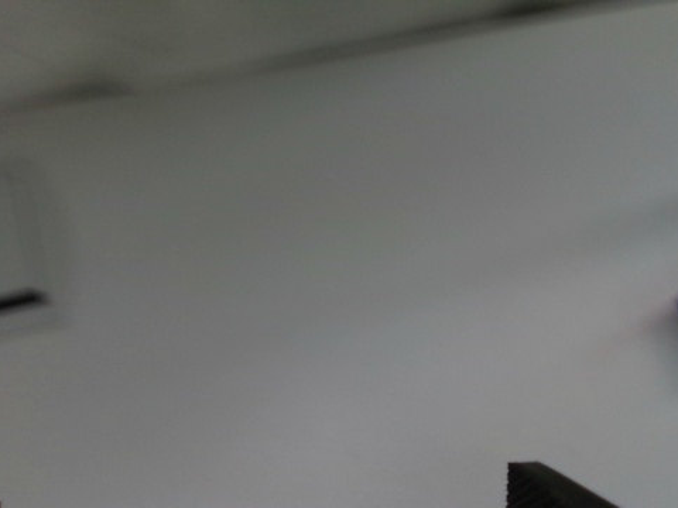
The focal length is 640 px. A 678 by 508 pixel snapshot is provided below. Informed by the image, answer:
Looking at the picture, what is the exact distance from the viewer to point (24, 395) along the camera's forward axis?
1.305 ft

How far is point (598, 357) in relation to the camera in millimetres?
407

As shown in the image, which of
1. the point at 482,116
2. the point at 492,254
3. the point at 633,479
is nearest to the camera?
the point at 633,479

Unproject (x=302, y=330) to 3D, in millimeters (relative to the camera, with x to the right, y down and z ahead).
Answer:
(-24, 51, 419)

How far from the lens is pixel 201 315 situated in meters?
0.423

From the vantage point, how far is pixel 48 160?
46.7 cm

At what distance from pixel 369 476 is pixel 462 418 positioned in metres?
0.067

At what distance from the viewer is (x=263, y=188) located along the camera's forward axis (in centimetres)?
46.3

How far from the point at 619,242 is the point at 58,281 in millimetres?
384

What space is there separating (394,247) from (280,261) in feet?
0.262

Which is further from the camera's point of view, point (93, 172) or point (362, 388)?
point (93, 172)

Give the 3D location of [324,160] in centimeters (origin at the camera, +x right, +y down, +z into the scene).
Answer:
(-1.1, -6.9, 47.1)

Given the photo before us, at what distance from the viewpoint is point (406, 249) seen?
44.2cm

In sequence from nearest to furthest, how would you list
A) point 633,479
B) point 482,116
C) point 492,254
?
1. point 633,479
2. point 492,254
3. point 482,116

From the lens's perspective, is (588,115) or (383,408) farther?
(588,115)

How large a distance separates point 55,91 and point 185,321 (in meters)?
0.193

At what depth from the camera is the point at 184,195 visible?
461mm

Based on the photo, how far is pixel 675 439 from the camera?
383 mm

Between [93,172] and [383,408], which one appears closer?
[383,408]

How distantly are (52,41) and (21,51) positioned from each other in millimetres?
21

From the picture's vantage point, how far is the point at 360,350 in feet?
1.358

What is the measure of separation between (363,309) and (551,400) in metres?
0.130

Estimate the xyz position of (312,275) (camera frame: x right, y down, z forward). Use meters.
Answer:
(-0.018, 0.015, 0.436)
